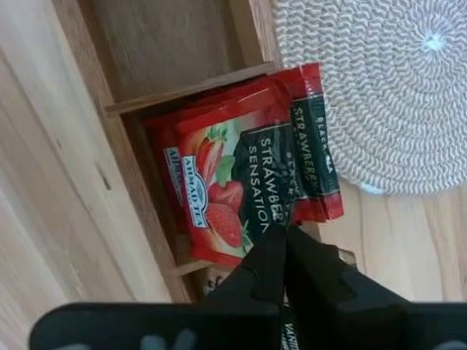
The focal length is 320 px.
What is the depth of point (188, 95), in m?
0.138
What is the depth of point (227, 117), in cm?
12.8
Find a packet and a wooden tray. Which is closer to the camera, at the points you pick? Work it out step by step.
Packet: at (236, 138), depth: about 12.9 cm
Wooden tray: at (162, 50), depth: about 16.3 cm
Comparison: 12.9 < 16.3
Answer: packet
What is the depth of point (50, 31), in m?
0.156
